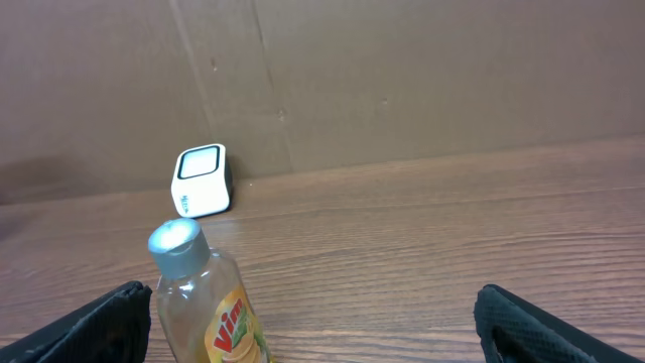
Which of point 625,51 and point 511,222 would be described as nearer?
point 511,222

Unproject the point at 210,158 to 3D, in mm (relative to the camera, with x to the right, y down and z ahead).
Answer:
(-194, -38, 580)

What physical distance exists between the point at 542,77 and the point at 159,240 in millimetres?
591

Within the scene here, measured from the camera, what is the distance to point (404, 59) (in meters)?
0.537

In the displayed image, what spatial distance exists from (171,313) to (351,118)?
1.527 ft

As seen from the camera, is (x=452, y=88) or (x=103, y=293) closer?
(x=103, y=293)

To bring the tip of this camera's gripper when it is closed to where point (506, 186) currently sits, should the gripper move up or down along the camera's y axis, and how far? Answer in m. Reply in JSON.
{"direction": "up", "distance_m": 0.026}

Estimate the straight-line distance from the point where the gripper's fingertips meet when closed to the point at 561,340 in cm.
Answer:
5.7

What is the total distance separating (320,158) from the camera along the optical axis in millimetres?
640

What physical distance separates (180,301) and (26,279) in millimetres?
457

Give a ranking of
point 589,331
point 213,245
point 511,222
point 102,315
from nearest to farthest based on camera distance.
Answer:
point 102,315, point 589,331, point 511,222, point 213,245

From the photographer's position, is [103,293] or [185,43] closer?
[103,293]

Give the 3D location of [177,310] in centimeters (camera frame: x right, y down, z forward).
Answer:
(-8.6, 7.9, 19.7)

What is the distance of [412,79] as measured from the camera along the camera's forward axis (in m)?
0.549

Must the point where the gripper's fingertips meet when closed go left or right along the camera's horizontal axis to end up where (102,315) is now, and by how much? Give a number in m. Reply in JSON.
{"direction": "left", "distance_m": 0.050}

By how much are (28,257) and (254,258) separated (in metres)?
0.417

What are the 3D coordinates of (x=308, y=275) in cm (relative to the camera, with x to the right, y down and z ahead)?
(-1.3, 11.1, 38.0)

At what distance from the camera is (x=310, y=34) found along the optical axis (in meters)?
0.540

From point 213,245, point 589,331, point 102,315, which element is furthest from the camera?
point 213,245

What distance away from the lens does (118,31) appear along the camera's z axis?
1.914 feet

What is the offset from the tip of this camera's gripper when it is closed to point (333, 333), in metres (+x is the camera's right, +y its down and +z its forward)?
(0.013, 0.108, 0.209)

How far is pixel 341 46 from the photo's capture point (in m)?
0.542

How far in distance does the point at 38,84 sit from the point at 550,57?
3.095 ft

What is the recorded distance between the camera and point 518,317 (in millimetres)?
75

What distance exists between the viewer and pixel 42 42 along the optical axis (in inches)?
24.22

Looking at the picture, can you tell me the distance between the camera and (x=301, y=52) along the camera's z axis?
1.824 feet

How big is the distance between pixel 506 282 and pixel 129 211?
0.642 meters
